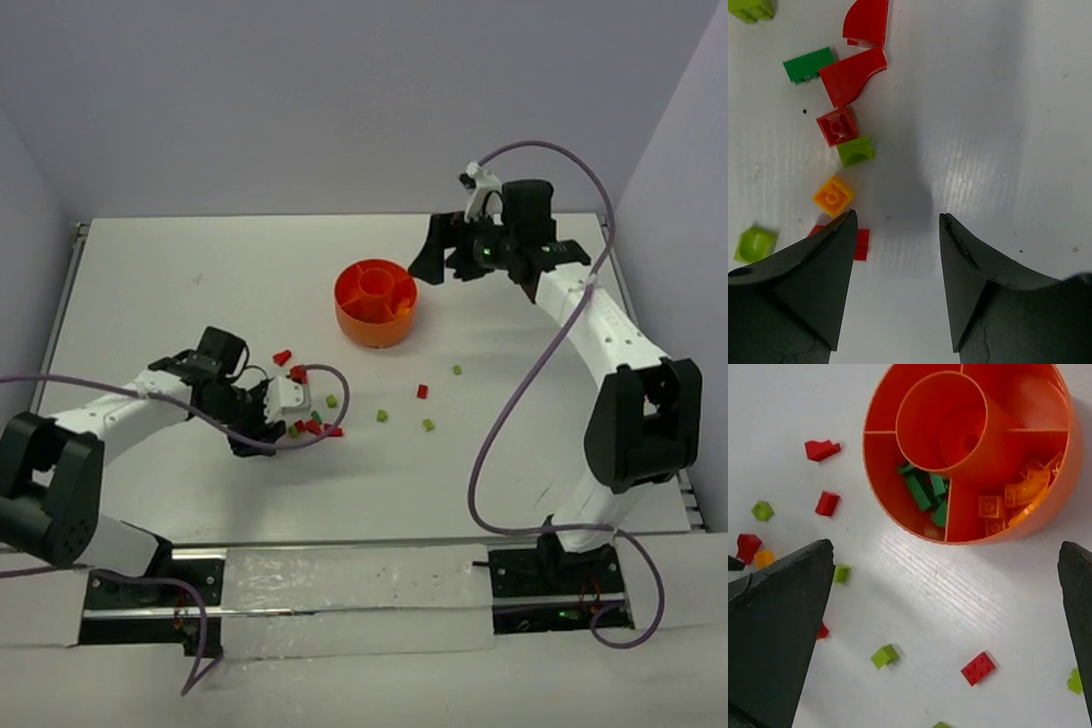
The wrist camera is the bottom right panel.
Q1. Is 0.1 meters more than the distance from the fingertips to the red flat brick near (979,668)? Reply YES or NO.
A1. NO

